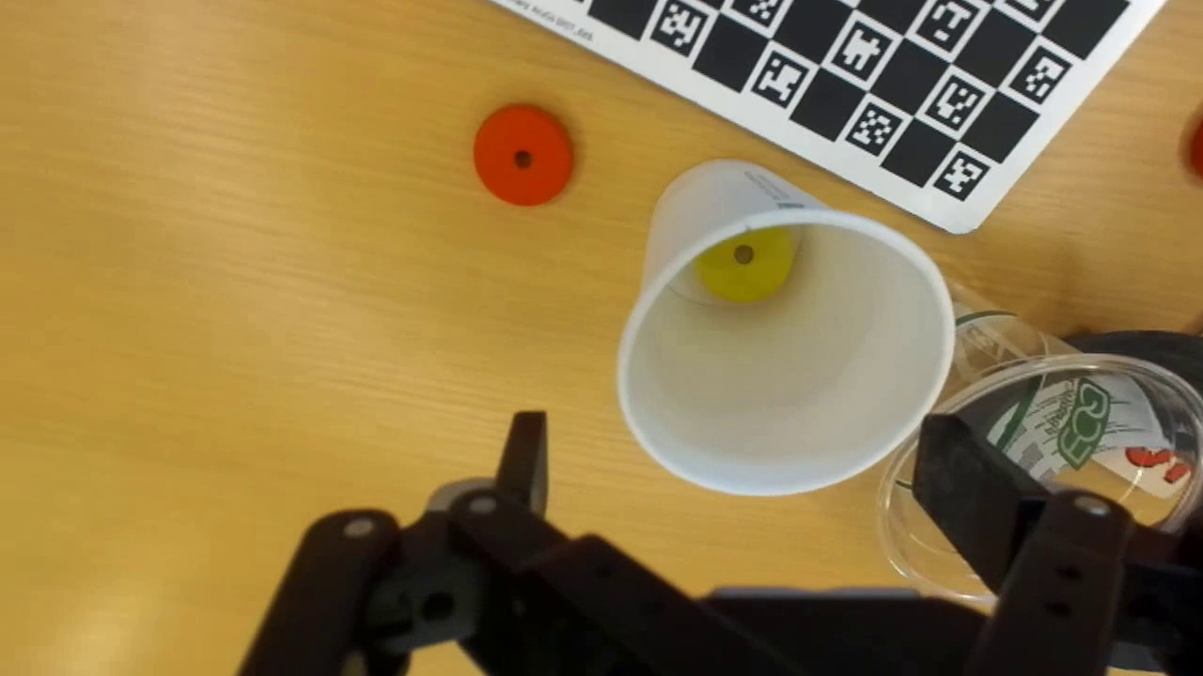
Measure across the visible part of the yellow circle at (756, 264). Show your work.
Real size ≈ 3.8 cm
Endpoints: (703, 284), (795, 251)
Apparent size = √((795 - 703)² + (284 - 251)²) = 98 px
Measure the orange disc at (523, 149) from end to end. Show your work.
Real size ≈ 3.6 cm
Endpoints: (523, 105), (523, 205)
Apparent size = 205 - 105 = 100 px
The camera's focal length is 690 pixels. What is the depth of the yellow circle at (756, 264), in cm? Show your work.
Depth = focal length · real size / apparent size = 690 · 3.8 / 98 = 26.8 cm
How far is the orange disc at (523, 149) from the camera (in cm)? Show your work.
Depth = focal length · real size / apparent size = 690 · 3.6 / 100 = 24.8 cm
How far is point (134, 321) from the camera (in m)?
0.300
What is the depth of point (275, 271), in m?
0.288
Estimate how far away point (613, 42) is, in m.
0.237
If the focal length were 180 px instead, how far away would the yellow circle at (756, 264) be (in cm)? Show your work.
Depth = focal length · real size / apparent size = 180 · 3.8 / 98 = 7.0 cm
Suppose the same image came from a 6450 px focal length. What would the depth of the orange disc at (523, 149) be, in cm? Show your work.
Depth = focal length · real size / apparent size = 6450 · 3.6 / 100 = 232.2 cm
